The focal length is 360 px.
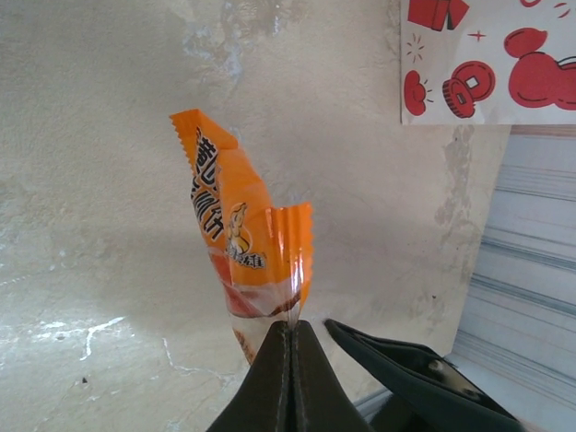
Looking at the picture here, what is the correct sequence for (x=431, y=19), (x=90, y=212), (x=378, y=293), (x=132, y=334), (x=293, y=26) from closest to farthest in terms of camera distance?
1. (x=90, y=212)
2. (x=132, y=334)
3. (x=293, y=26)
4. (x=431, y=19)
5. (x=378, y=293)

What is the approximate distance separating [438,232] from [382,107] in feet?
0.763

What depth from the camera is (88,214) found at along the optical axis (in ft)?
0.590

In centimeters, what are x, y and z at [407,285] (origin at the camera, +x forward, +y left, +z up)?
(45.9, -15.3, -8.8)

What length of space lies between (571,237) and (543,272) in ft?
0.241

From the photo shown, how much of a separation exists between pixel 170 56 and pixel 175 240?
0.341ft

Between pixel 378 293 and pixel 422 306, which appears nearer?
pixel 378 293

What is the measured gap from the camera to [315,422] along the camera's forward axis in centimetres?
5.2

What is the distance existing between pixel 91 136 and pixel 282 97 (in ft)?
0.421

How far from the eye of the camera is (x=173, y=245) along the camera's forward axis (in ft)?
0.713

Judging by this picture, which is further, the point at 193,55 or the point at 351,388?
the point at 351,388

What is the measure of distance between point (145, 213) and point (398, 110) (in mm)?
268

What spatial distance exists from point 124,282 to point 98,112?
92mm

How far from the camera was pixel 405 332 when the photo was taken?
487 millimetres

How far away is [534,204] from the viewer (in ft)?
2.092

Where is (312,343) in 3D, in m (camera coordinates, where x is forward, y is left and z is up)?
(0.077, -0.005, -0.027)

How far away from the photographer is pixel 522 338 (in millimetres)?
636

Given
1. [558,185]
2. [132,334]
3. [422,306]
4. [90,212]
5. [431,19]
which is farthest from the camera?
[558,185]

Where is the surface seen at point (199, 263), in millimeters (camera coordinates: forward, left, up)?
(233, 57, -31)

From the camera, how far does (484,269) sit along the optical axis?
68.5 centimetres

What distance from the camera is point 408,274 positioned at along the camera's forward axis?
45.5 centimetres

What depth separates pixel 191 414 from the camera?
0.256 m

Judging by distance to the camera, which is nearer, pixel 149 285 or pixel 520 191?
pixel 149 285
